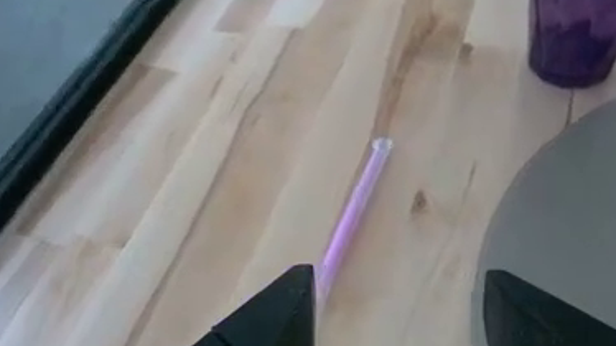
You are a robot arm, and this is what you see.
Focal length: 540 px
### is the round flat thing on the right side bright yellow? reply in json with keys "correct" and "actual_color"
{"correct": false, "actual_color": "grey"}

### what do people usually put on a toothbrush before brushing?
toothpaste

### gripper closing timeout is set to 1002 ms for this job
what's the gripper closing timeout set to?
it's set to 1002 ms.

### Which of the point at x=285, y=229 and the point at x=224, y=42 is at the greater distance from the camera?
The point at x=224, y=42

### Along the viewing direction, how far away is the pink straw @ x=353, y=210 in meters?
Roughly 0.339 m

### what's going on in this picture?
a gripper's dark fingers are over a light wooden surface with a thin pinkish-purple stick or straw on it, next to a round grey thing and a dark purple object.

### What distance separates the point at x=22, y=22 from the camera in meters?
Roughly 2.234 m

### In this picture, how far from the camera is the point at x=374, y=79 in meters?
Roughly 0.410 m

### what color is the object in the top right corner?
it's a dark purple.

